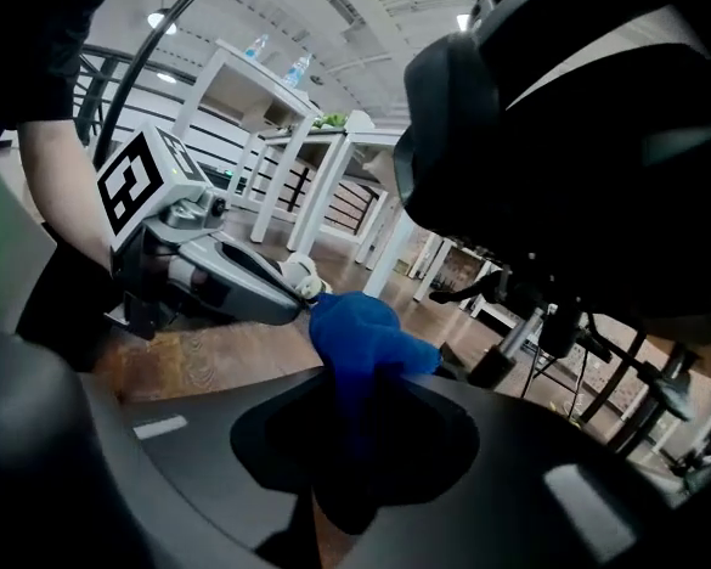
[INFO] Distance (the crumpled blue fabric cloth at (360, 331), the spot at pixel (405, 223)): 2.0 feet
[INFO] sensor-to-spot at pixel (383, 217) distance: 5.0 feet
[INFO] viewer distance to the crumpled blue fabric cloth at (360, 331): 0.3 feet
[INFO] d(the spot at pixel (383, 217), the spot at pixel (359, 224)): 6.0 feet
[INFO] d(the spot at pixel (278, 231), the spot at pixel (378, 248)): 2.7 feet
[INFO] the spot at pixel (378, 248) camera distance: 5.0 feet
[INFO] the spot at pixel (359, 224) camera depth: 10.7 feet
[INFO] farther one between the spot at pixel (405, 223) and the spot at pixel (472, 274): The spot at pixel (472, 274)
